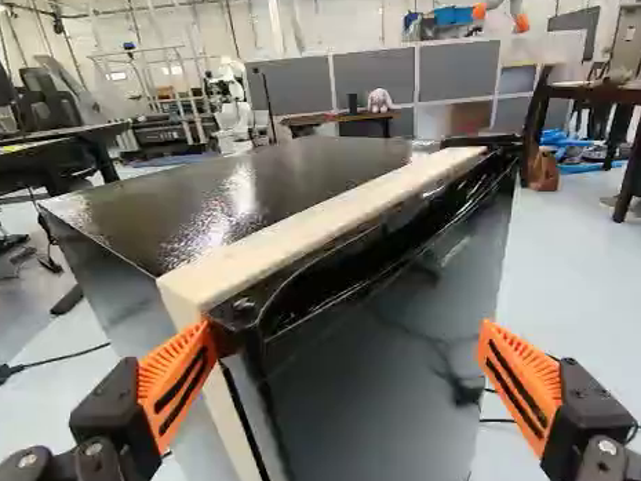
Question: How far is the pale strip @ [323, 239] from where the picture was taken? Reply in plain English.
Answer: Depth: 22.9 centimeters.

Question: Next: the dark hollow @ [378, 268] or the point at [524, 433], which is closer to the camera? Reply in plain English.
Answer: It looks like the point at [524, 433] is nearer.

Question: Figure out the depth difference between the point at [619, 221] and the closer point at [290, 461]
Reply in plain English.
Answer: About 173.7 centimeters further away.

